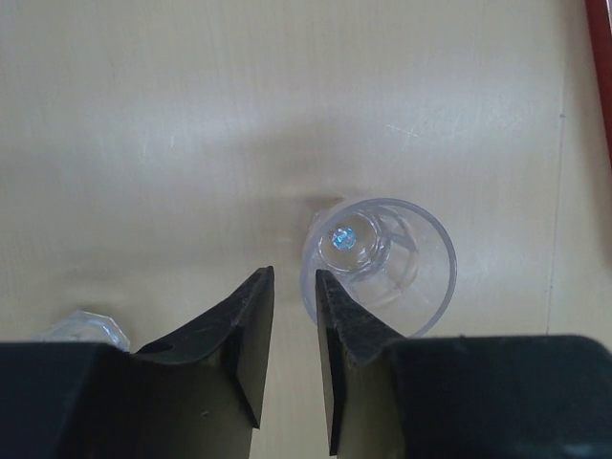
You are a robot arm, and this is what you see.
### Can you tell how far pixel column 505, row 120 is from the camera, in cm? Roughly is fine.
~21 cm

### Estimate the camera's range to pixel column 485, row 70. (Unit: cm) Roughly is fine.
~20 cm

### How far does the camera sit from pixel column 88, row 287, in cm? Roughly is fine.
~21 cm

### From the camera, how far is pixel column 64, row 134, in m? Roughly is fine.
~0.19 m

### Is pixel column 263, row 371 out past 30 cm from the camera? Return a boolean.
false

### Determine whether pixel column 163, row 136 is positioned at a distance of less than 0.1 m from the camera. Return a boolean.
false

